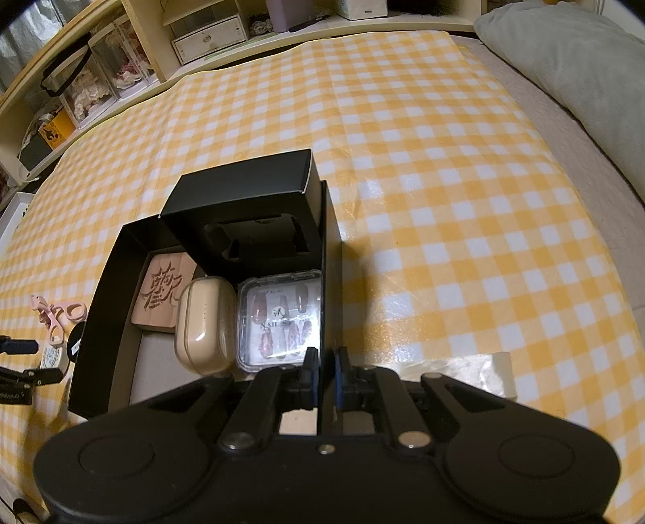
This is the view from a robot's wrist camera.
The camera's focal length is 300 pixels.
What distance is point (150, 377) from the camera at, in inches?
~8.6 in.
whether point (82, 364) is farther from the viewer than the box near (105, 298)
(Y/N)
N.
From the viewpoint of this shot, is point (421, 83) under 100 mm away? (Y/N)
N.
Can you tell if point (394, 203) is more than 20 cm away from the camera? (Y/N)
Y.
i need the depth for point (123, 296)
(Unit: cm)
~22.4 cm.
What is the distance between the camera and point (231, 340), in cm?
~20.0 cm.
